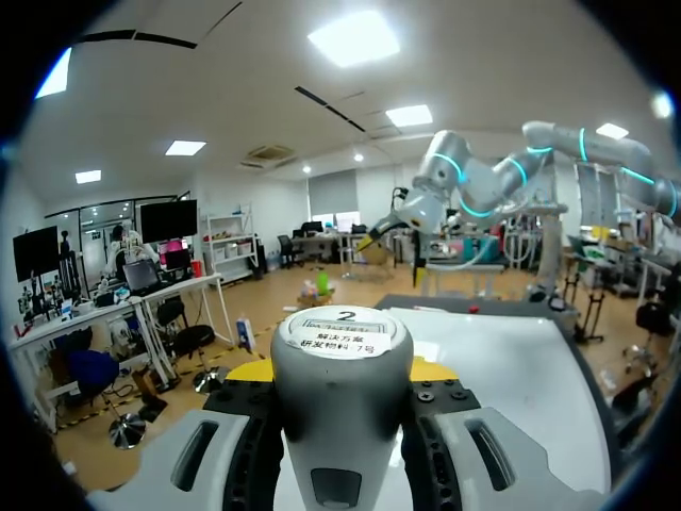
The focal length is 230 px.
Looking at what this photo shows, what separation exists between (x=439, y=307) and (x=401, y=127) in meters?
3.471

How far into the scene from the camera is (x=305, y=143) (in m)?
3.642

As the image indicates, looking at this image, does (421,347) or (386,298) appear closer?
(421,347)

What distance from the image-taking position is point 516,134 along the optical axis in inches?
101.40

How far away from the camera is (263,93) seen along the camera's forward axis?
186.6 cm

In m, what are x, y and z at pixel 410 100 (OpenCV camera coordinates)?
(0.826, -2.109, 2.270)

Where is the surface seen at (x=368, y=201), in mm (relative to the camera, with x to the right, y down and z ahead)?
(560, -1548, 5470)

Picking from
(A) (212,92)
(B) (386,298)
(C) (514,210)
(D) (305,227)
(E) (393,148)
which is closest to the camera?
(B) (386,298)

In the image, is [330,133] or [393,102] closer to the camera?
[393,102]

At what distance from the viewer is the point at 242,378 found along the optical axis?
77 mm

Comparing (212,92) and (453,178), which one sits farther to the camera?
(212,92)

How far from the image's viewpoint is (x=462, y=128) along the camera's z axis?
9.590 feet

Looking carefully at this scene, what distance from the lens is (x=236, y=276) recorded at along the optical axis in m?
4.450

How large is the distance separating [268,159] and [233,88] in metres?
2.575

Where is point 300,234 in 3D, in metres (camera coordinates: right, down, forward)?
(-1.247, -0.792, 6.046)

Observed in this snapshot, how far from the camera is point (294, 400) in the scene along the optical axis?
0.209 ft

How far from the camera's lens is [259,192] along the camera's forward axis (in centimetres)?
501.9

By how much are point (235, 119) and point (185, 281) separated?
2.219 m

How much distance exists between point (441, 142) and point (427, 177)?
0.125 meters

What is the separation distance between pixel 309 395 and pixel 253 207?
553.9cm

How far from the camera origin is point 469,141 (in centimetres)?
328.8

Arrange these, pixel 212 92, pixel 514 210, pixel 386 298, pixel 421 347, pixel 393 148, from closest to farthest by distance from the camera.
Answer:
1. pixel 421 347
2. pixel 386 298
3. pixel 514 210
4. pixel 212 92
5. pixel 393 148

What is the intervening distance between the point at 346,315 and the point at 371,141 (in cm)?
429.4
